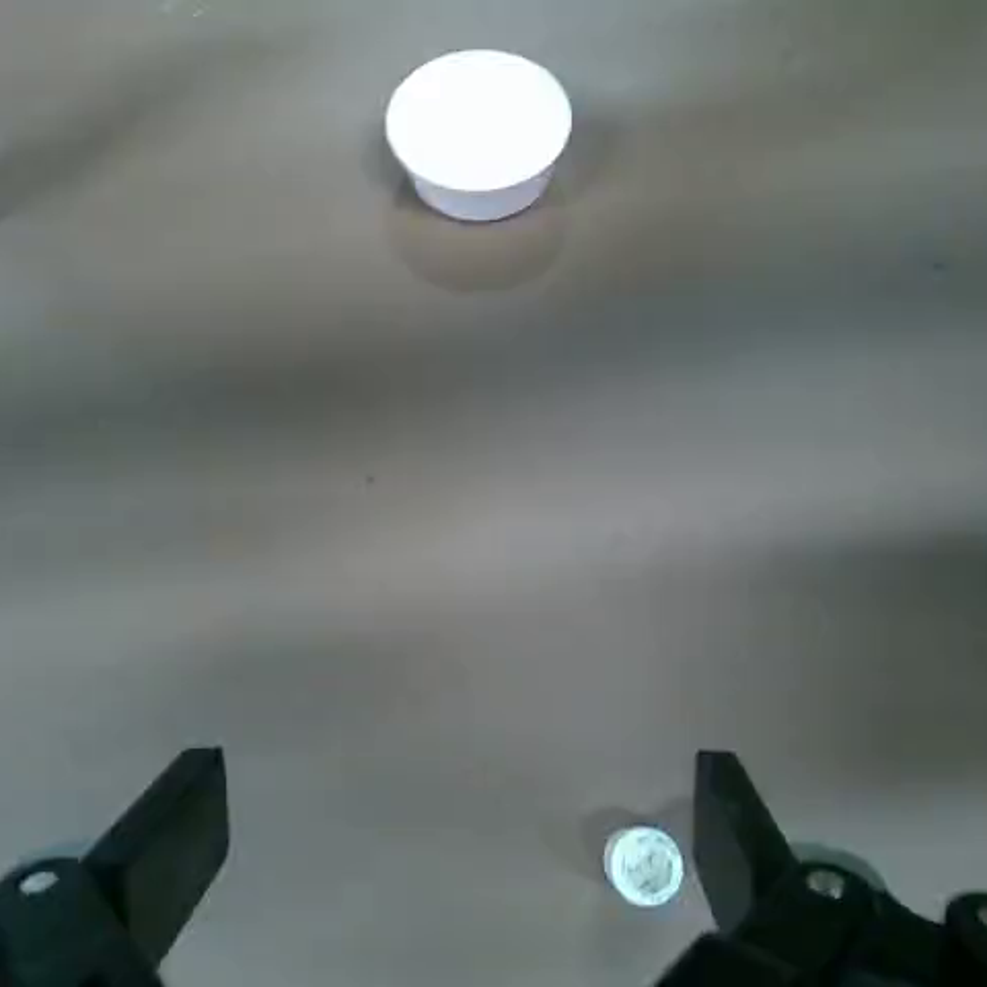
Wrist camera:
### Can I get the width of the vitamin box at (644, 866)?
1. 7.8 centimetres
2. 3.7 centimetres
2

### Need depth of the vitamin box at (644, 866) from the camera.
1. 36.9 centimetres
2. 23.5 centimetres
1

